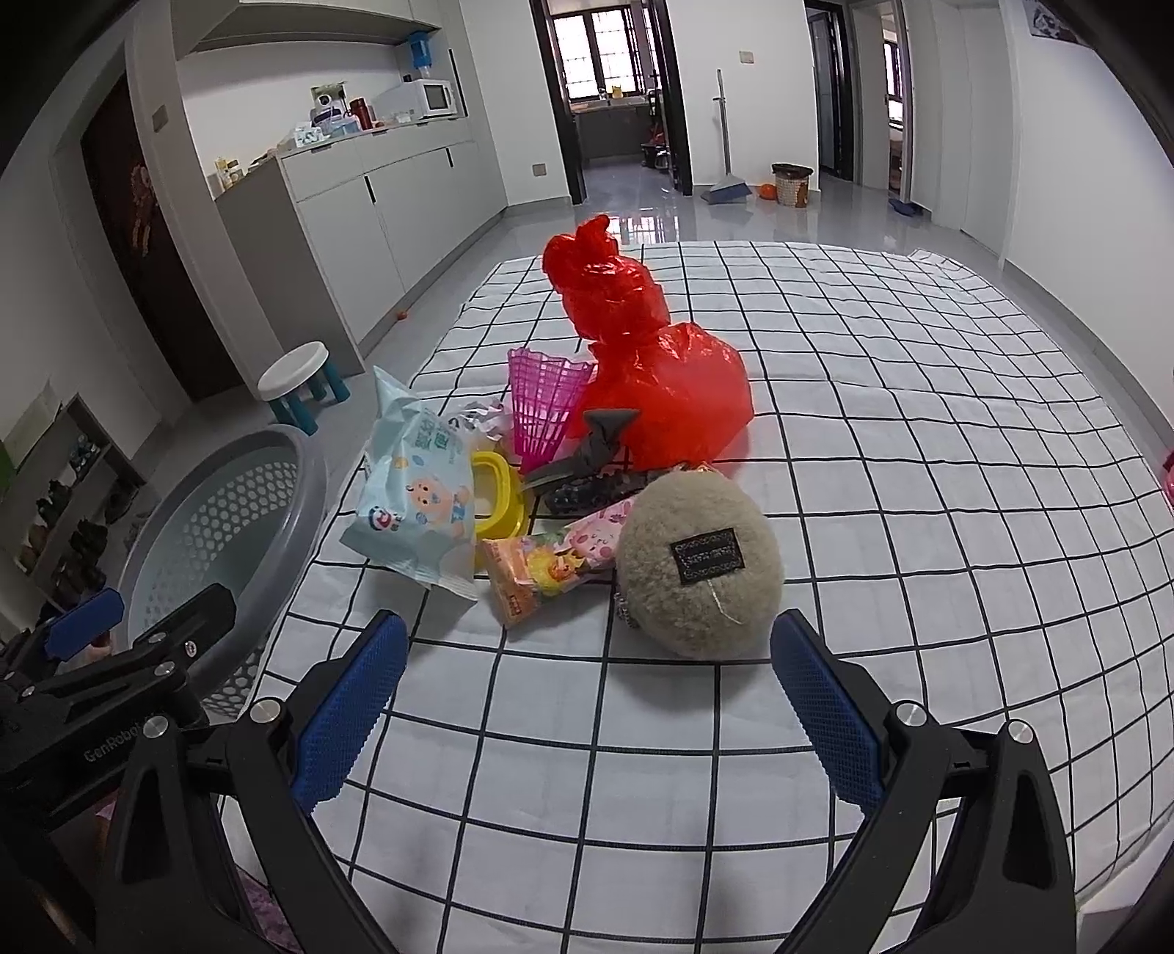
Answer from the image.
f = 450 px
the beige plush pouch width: 63 millimetres
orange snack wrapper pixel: (536, 580)
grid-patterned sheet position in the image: (881, 441)
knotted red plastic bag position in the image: (661, 368)
